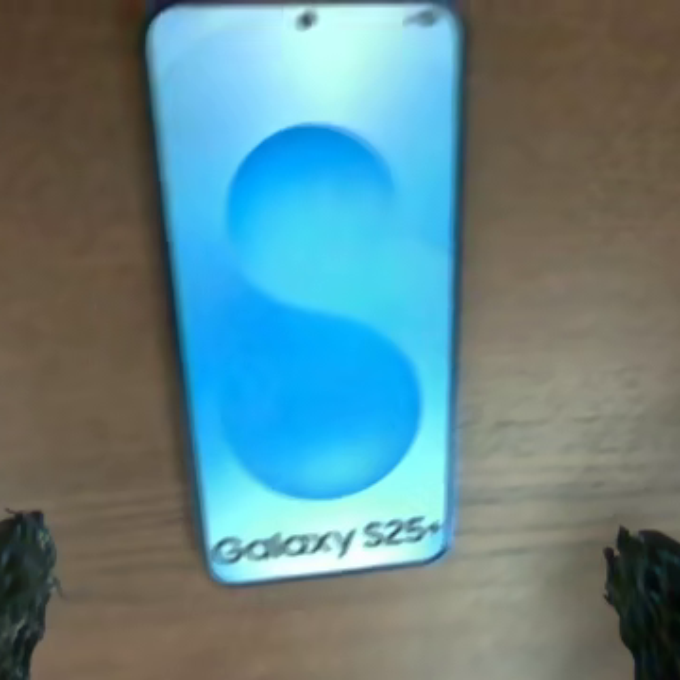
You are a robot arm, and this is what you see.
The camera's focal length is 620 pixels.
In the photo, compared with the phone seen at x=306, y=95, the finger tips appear lower.
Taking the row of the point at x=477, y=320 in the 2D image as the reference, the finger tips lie below it.
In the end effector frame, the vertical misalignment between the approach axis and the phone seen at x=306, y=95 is 6 centimeters up.
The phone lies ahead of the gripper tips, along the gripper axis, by 9 centimeters.
